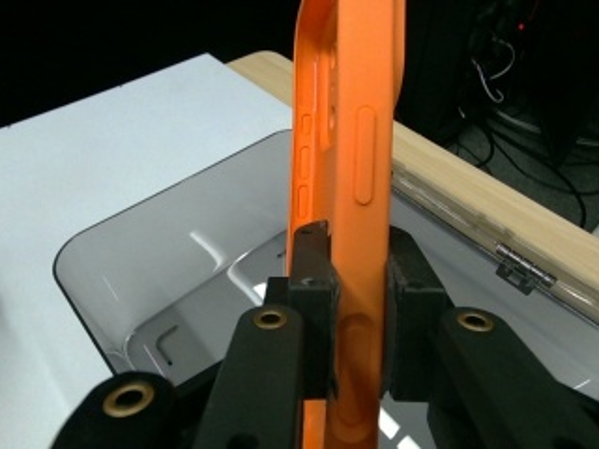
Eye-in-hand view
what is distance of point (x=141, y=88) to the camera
Looks like 48.6 cm.
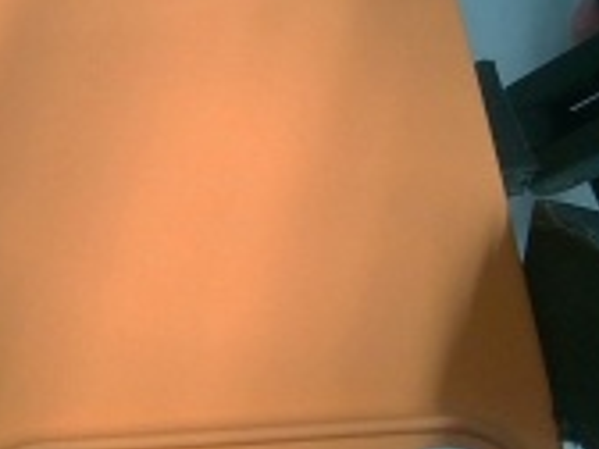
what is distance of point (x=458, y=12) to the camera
Looks like 10.2 cm.
